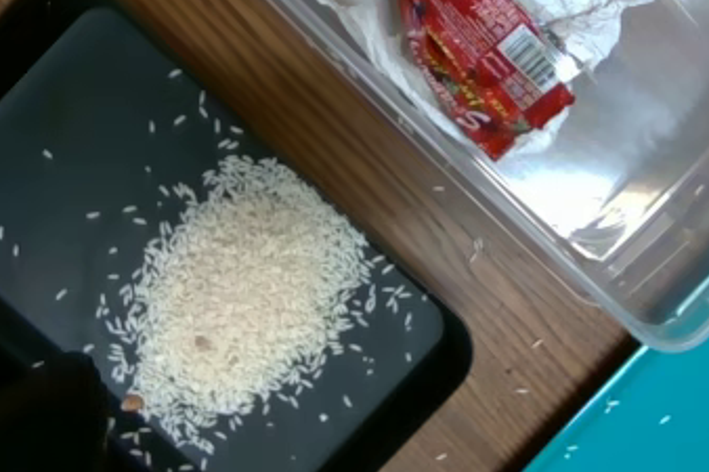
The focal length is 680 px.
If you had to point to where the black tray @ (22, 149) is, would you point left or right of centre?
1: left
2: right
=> 1
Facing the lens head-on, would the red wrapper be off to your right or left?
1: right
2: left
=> 2
